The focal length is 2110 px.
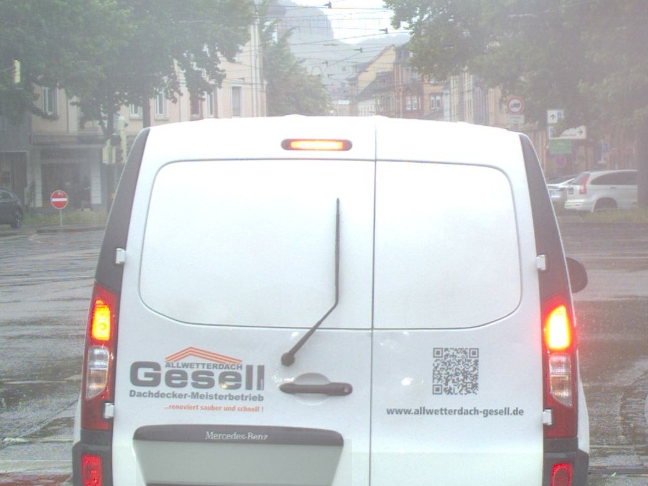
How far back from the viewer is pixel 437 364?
6.84 meters

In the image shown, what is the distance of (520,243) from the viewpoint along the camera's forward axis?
22.5ft

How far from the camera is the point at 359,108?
688 cm

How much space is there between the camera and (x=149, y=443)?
271 inches

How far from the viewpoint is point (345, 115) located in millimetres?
6883

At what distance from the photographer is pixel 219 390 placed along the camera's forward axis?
22.7 feet

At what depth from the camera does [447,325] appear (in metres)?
6.83

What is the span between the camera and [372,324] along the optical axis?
22.4ft

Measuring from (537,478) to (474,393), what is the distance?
340 mm

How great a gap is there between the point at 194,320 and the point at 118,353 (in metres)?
0.27

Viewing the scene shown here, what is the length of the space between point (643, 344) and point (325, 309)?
1040 mm

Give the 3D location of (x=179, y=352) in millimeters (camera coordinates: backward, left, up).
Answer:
(-6938, 472, -356)

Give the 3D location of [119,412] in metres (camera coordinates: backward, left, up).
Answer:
(-6.96, 0.67, -0.55)

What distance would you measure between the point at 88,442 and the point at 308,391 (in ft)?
2.42

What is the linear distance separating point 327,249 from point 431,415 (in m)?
0.63

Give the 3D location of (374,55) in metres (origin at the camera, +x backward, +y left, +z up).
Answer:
(-6.84, -0.16, 0.60)

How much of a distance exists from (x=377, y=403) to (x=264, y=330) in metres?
0.43

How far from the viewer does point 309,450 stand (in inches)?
270
